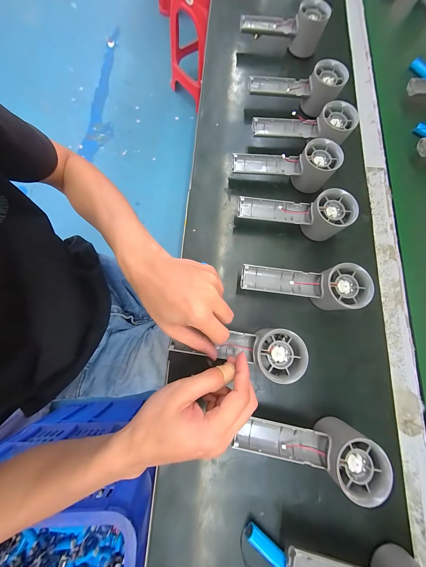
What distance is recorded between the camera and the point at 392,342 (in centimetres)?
29.4

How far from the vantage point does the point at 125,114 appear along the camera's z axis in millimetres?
1108

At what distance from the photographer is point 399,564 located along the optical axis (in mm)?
232

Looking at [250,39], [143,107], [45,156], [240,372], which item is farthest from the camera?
[143,107]

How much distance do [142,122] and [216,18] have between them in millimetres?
858

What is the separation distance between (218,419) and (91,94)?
1.645 m

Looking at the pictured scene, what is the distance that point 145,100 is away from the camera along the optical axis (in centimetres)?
114.3

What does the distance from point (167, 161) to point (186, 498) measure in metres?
1.287

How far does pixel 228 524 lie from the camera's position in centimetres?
24.8

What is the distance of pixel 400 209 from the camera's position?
1.607 feet

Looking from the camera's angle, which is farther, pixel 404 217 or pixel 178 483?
pixel 404 217

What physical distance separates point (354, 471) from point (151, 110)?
5.313ft

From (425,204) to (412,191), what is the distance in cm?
4.1

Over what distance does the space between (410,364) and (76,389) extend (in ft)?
1.785

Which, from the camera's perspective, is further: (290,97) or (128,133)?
(128,133)

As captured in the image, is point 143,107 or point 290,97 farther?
point 143,107

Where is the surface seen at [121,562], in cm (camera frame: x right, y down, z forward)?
(-19.4, 58.5, 46.2)

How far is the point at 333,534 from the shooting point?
24.9 centimetres

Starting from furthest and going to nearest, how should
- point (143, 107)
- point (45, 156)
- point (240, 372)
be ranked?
point (143, 107)
point (45, 156)
point (240, 372)

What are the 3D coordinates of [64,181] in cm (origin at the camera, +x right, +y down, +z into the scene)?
(-20.7, -14.4, 27.6)

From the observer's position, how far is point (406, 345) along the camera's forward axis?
29.3cm

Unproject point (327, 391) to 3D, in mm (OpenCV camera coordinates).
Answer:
(155, 144, 281)

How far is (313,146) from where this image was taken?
0.959 feet
